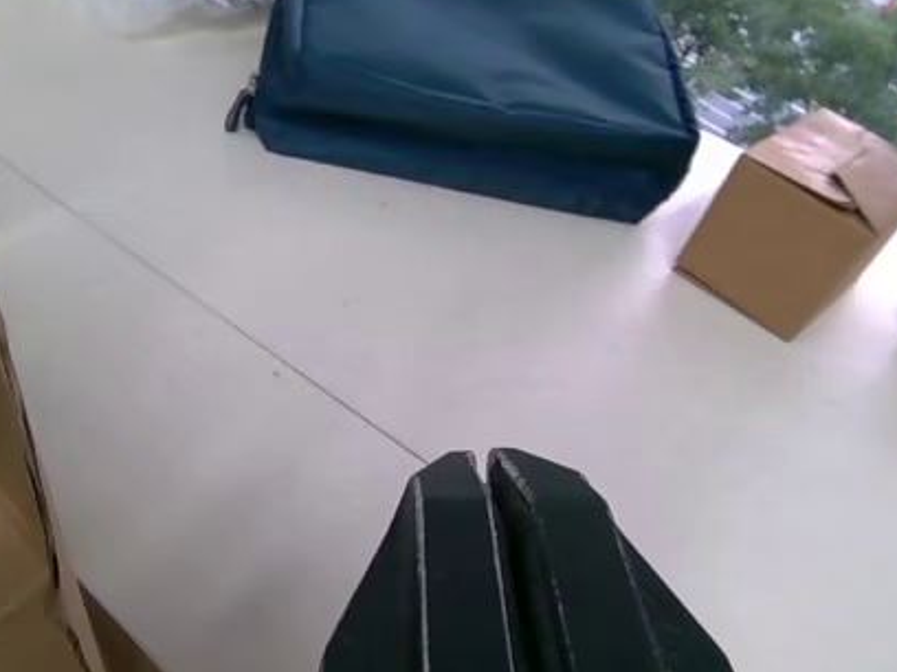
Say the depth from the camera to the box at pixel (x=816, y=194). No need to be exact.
38 centimeters

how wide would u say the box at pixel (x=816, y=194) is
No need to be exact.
7 centimeters

